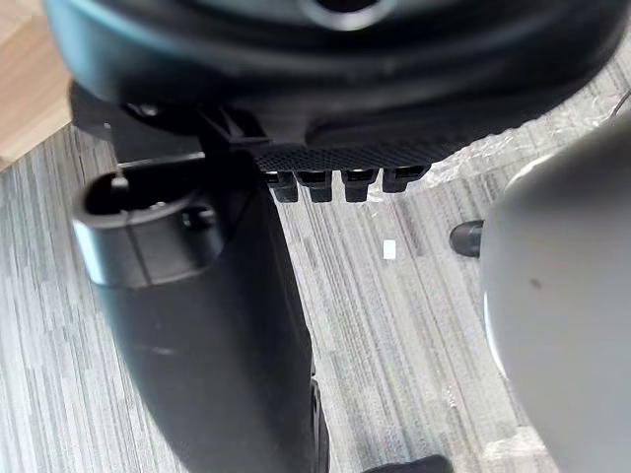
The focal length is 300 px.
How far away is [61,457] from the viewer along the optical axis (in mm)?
906

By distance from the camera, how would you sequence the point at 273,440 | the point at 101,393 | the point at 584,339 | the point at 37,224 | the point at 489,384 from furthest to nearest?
the point at 37,224 → the point at 101,393 → the point at 489,384 → the point at 584,339 → the point at 273,440

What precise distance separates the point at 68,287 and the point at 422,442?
1085mm

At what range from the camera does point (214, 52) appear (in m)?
0.041

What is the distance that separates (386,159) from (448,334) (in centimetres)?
60.2

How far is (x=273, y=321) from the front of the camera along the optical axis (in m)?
0.060

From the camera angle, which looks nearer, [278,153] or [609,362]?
[278,153]

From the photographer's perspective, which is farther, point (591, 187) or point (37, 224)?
point (37, 224)

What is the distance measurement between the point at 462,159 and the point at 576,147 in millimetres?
505

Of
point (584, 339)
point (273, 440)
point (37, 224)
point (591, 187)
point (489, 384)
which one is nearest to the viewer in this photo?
point (273, 440)

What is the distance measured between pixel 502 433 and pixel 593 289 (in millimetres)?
567

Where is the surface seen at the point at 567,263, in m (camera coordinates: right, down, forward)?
(0.135, 0.014, 0.163)

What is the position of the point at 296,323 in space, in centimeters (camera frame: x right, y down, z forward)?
(-0.6, 2.0, 7.2)

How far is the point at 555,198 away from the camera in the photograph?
0.437ft

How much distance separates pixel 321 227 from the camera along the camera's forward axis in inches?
26.96

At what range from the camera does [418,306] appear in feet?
2.006

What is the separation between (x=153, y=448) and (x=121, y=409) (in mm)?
146

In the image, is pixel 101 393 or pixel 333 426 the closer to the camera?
pixel 333 426

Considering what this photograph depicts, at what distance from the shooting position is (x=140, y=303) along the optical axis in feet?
0.156

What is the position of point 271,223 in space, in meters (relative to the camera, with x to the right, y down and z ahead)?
(-0.011, -0.003, 0.065)

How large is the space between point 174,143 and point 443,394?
684 mm

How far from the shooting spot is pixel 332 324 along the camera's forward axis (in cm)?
66.6

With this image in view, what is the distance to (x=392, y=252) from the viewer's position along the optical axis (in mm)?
633
